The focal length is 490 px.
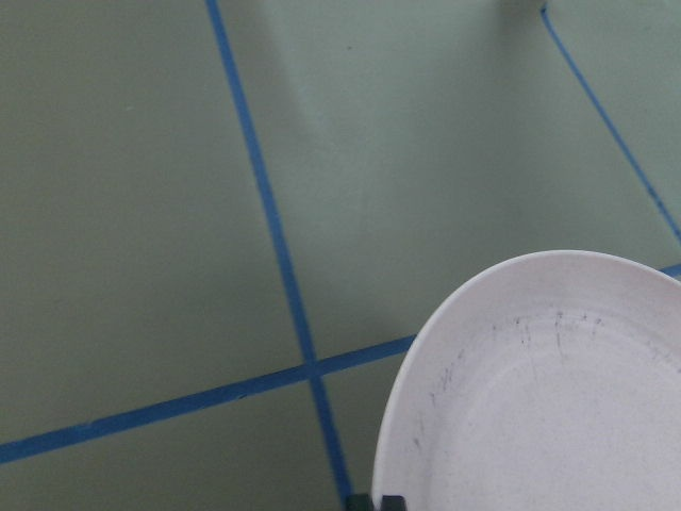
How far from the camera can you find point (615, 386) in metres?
0.224

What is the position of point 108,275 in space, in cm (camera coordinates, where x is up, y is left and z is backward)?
(-1.1, 14.9, -31.6)

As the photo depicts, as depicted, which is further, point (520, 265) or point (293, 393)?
point (293, 393)

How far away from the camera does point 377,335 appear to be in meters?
0.351

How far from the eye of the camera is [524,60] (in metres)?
0.547

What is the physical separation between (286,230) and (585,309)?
0.212 meters

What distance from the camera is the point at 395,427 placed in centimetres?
17.7

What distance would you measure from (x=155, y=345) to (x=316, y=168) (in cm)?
18.4

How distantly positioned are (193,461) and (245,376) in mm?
57

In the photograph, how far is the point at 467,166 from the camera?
45.0 cm

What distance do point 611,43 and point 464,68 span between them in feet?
0.817

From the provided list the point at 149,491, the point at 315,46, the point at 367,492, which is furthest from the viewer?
the point at 315,46

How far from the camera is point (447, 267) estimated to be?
1.295 feet

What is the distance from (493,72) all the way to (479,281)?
394 millimetres

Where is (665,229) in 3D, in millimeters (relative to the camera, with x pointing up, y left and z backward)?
(29, -323, -491)

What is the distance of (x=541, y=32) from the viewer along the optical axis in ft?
1.909

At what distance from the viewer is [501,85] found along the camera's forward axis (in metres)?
0.516

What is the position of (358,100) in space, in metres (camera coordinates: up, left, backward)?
(0.142, -0.015, -0.447)

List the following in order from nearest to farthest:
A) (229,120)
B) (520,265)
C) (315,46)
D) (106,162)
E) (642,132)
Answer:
(520,265) < (106,162) < (229,120) < (315,46) < (642,132)

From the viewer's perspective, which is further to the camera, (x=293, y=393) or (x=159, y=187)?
(x=159, y=187)

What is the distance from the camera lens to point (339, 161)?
0.410m

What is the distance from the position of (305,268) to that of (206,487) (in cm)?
15.3

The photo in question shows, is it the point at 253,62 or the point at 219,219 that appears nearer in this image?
the point at 219,219
